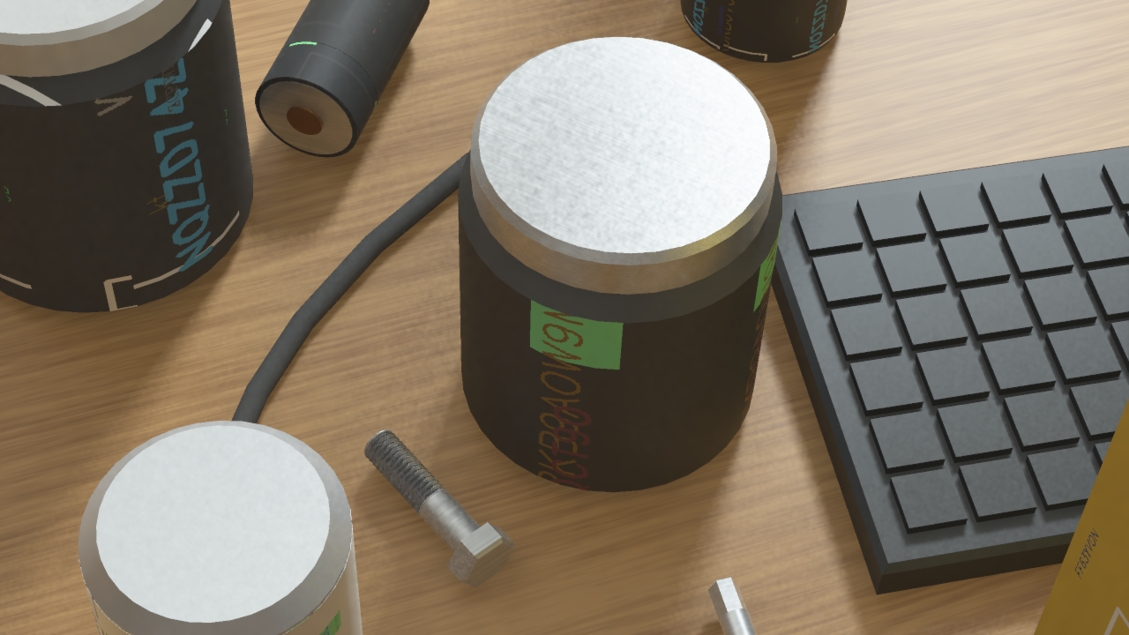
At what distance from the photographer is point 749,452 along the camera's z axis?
59.4 centimetres

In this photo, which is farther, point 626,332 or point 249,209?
point 249,209

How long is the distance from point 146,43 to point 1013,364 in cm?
24.8

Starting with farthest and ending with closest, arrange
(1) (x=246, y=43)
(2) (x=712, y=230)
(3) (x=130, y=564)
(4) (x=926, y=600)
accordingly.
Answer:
(1) (x=246, y=43) → (4) (x=926, y=600) → (2) (x=712, y=230) → (3) (x=130, y=564)

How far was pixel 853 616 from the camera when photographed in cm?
56.3

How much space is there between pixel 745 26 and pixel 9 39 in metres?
0.238

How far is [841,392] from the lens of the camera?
0.590 m

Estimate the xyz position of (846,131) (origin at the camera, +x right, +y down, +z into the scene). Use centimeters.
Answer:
(8.7, -5.7, 66.8)

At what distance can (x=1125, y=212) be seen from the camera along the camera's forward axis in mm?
632

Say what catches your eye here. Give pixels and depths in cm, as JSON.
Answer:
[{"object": "battery", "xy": [335, 71], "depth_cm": 63.5}, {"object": "bolt", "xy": [441, 511], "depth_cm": 56.5}]

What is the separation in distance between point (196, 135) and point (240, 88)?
3.4 cm

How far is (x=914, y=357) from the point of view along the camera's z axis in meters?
0.598

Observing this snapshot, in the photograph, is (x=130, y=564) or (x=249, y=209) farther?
(x=249, y=209)

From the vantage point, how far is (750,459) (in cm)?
59.3

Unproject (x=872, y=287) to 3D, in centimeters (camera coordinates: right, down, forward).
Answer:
(8.7, -0.8, 60.9)

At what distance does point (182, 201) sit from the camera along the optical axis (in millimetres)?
591

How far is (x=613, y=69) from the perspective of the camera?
0.543 metres

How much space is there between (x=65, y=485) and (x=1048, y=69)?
0.331 metres
